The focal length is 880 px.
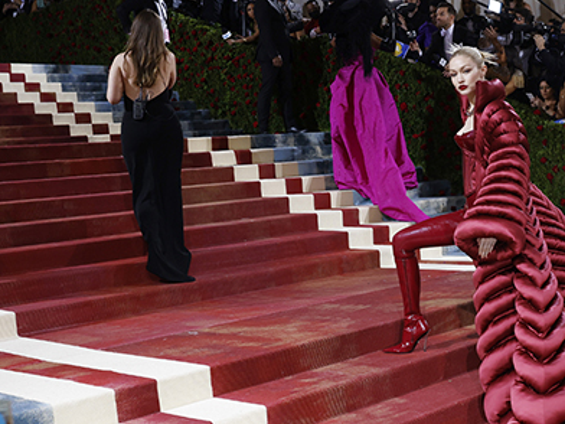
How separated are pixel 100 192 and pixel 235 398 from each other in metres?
3.54

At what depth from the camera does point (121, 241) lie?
18.6ft

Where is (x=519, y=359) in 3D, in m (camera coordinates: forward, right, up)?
(3.01, 0.82, -0.51)

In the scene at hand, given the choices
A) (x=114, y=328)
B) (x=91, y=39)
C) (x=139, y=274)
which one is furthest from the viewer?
(x=91, y=39)

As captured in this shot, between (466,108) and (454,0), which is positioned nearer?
(466,108)

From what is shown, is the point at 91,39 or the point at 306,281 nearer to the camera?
the point at 306,281

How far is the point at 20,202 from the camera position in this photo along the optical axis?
19.4ft

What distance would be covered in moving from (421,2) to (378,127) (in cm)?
316

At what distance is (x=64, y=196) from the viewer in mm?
6330

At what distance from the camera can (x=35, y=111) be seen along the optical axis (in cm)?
925

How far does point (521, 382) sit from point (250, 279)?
8.74ft

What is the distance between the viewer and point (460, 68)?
11.8ft

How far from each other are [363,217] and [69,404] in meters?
4.26

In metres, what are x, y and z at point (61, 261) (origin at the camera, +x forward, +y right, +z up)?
(5.37, -1.32, -0.30)

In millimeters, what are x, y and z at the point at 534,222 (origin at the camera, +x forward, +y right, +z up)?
(3269, 945, -41)

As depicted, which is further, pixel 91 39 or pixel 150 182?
pixel 91 39

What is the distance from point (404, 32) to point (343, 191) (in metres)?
2.69

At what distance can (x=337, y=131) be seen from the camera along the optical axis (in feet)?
24.6

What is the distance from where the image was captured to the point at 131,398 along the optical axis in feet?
11.0

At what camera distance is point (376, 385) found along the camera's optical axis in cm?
375

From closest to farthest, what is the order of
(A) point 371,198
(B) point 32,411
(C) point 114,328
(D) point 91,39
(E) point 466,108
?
(B) point 32,411 → (E) point 466,108 → (C) point 114,328 → (A) point 371,198 → (D) point 91,39

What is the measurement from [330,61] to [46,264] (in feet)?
14.2

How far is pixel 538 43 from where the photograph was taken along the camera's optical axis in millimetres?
8767
